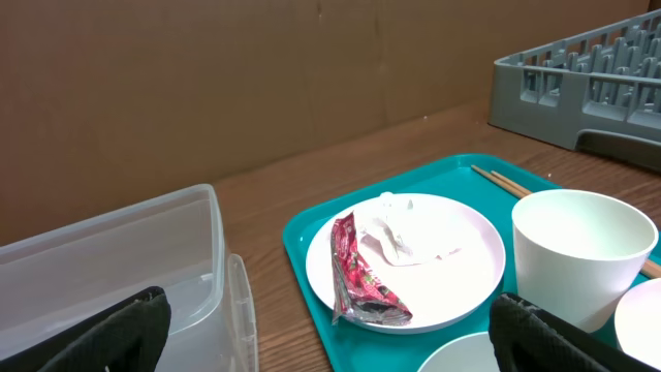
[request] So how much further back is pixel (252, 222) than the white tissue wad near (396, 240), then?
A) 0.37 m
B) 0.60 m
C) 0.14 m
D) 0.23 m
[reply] C
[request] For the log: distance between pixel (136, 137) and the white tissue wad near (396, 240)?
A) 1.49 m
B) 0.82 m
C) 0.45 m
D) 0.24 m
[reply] C
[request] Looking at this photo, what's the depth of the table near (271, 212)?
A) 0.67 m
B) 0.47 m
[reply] B
